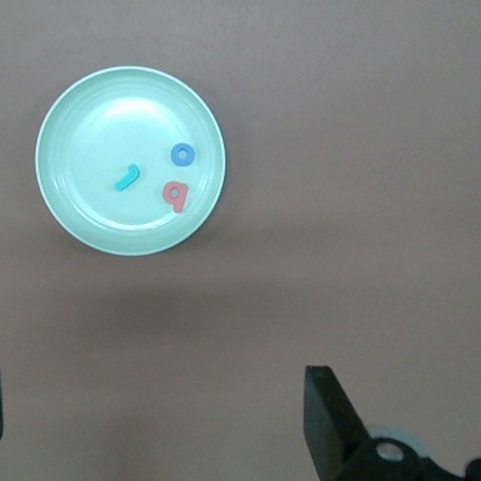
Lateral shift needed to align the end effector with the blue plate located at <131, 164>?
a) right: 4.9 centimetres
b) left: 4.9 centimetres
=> b) left: 4.9 centimetres
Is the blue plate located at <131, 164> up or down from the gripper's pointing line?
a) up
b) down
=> a) up
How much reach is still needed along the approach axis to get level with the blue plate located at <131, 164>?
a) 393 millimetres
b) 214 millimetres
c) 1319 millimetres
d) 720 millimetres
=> a) 393 millimetres
